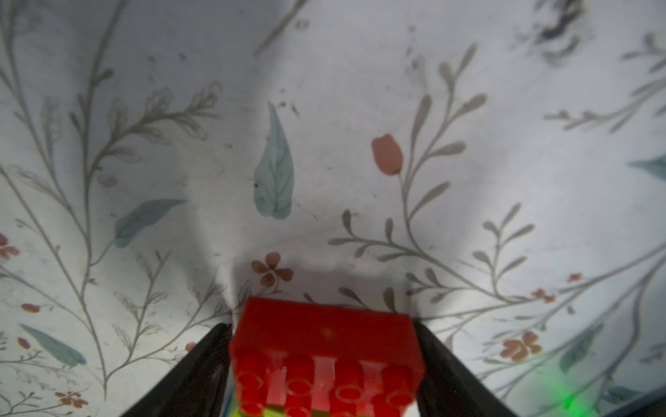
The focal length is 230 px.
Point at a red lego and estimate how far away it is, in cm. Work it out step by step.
Pixel: (324, 358)
Opposite edges: (230, 356), (423, 360)
Apparent size = sqrt((423 - 230)**2 + (360 - 356)**2) = 193 px
Real size ~ 6.3 cm
Depth = focal length * real size / apparent size = 230 * 6.3 / 193 = 7.5 cm
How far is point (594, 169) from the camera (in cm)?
6.4
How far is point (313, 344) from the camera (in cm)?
7.8
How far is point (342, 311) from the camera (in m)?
0.090
